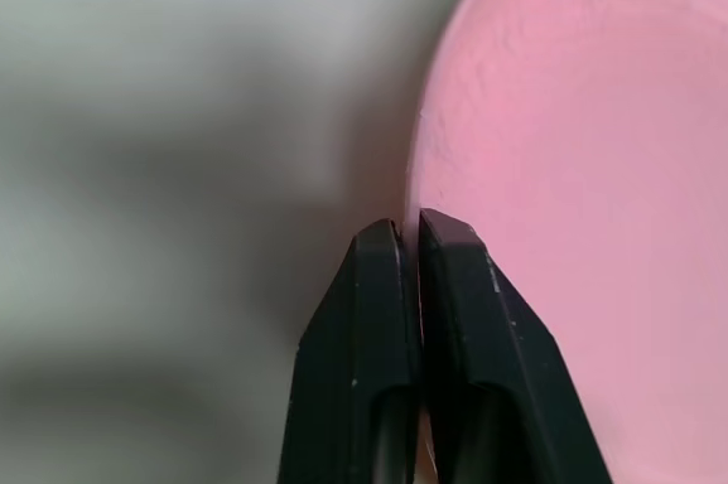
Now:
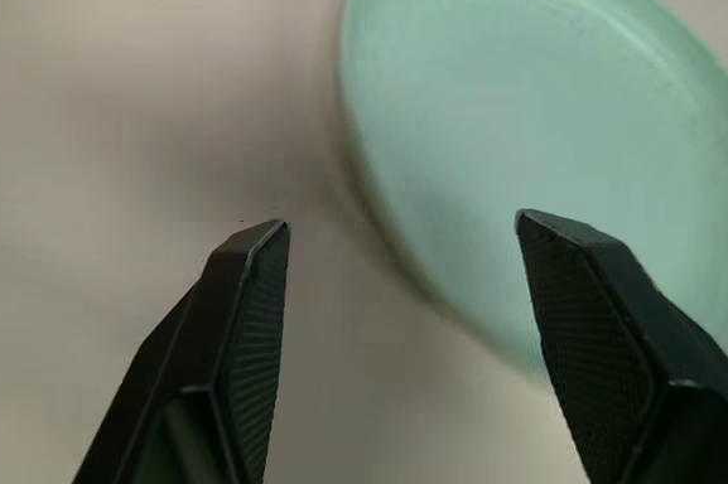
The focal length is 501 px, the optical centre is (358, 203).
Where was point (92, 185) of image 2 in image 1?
[274, 7]
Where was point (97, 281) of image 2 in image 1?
[300, 80]
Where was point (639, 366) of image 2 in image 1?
on the gripper
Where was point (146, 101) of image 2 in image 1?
out of view
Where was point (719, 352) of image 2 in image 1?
on the gripper
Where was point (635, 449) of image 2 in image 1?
on the gripper
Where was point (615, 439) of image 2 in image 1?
on the gripper
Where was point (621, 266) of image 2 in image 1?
on the gripper
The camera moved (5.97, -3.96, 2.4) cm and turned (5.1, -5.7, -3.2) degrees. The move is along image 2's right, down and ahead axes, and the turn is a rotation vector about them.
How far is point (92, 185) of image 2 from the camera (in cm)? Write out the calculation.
Same point in image 1: (274, 7)
Lens distortion: small
With the camera's turn undone = (274, 7) rotated by (-5.1, 5.7, 3.2) degrees = (336, 56)
Shift in x = 336 - 92 = 244 px
Pixels from centre = 336 - 358 = -22 px
Depth = (focal length * move right - pixels from centre * move ahead) / shift = (501 * 5.97 - (-22) * 2.4) / 244 = (2990.97 - (-52.8)) / 244 = 3043.77 / 244 = 12.5 cm
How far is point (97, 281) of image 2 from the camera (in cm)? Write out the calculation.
Same point in image 1: (300, 80)
Lens distortion: small
With the camera's turn undone = (300, 80) rotated by (-5.1, 5.7, 3.2) degrees = (356, 125)
Shift in x = 356 - 97 = 259 px
Pixels from centre = 356 - 358 = -2 px
Depth = (focal length * move right - pixels from centre * move ahead) / shift = (501 * 5.97 - (-2) * 2.4) / 259 = (2990.97 - (-4.8)) / 259 = 2995.77 / 259 = 11.6 cm
